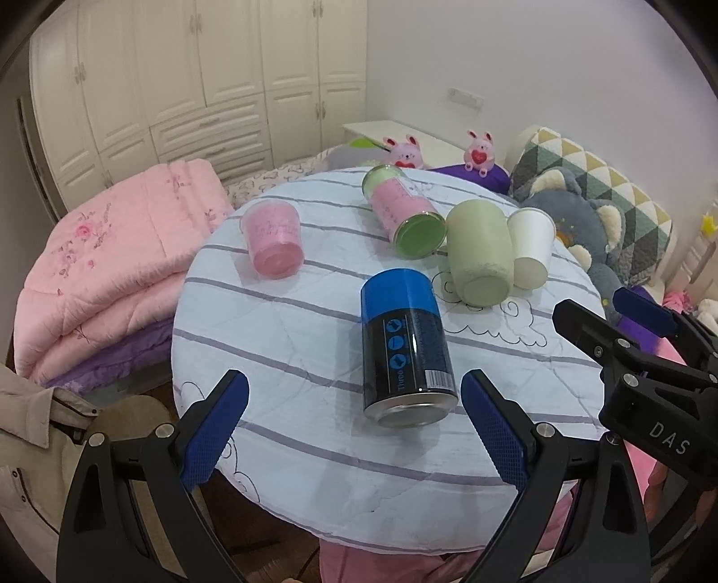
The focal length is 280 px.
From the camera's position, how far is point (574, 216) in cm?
61.9

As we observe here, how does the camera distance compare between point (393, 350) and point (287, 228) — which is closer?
point (393, 350)

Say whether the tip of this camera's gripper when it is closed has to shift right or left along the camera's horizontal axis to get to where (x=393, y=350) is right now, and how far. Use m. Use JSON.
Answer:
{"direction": "right", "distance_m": 0.026}

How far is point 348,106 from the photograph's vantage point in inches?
69.07

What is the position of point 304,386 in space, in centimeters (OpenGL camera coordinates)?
(-3.9, -7.4, -21.3)

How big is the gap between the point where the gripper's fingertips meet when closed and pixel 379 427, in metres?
0.090

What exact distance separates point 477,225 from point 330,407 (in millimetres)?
224

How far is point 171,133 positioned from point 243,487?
191.3cm

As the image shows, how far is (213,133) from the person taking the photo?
141.0cm

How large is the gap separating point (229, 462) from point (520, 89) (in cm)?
148.9

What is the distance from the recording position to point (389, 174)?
1.099ft

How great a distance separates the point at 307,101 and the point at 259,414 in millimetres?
2033

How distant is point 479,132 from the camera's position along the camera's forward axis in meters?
1.131

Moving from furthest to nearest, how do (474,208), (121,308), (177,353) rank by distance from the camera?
(121,308)
(474,208)
(177,353)

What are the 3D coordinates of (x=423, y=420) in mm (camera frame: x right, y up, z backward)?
(48, -86, -171)

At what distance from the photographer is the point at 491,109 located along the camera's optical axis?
1.002 metres

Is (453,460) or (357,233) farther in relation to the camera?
(357,233)

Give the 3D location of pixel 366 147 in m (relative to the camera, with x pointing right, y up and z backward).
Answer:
(0.069, 0.732, -1.236)

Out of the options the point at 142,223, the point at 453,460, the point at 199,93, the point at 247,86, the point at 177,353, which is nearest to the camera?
the point at 453,460

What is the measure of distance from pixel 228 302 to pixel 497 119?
1.398 metres

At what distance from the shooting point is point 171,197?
0.802 metres

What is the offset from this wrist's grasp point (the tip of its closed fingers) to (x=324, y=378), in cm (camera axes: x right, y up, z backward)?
(-2.3, -3.3, -8.8)

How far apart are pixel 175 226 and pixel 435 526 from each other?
890 mm

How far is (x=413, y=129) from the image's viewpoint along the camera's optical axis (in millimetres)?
1512

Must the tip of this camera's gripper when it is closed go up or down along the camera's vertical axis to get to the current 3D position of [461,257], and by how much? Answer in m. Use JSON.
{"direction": "up", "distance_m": 0.071}

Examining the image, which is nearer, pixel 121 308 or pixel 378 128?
pixel 121 308

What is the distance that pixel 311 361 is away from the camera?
22.9cm
